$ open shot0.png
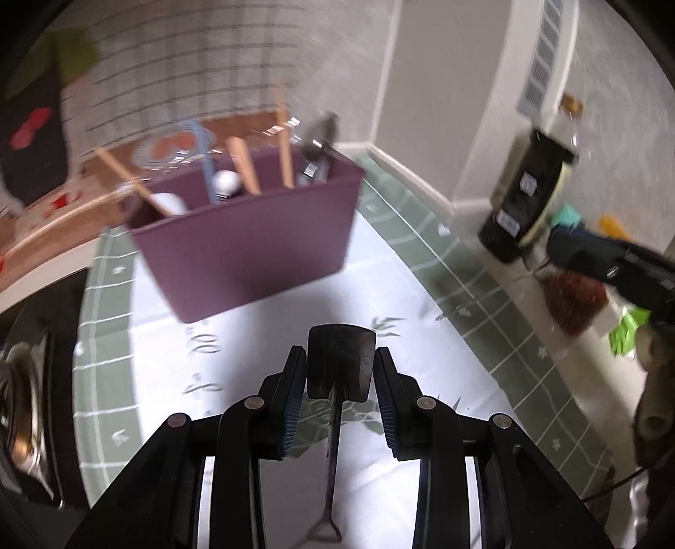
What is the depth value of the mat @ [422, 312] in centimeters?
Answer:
24.5 centimeters
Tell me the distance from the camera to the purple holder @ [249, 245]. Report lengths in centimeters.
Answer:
18.1 centimeters
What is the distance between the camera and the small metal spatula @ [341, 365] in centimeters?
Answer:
11.5 centimeters
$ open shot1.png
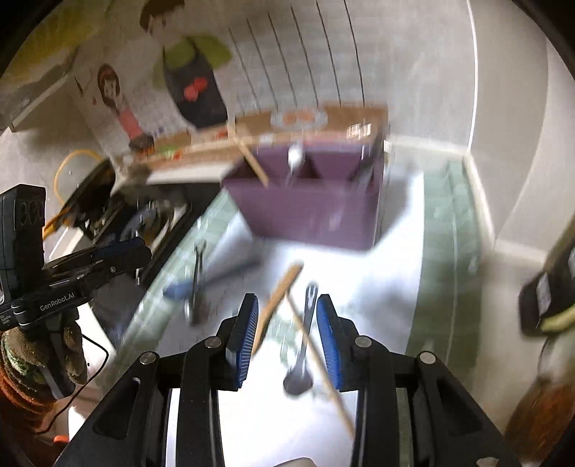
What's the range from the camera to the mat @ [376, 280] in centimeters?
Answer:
24.4 centimeters
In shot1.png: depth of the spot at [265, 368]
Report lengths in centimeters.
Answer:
21.4 centimeters
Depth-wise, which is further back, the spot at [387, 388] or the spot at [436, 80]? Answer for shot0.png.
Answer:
the spot at [436, 80]
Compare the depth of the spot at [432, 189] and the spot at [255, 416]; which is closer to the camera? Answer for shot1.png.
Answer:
the spot at [255, 416]
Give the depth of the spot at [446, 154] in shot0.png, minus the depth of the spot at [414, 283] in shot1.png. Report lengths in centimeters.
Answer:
5.2 centimeters
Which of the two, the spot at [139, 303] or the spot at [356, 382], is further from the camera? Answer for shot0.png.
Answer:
the spot at [139, 303]
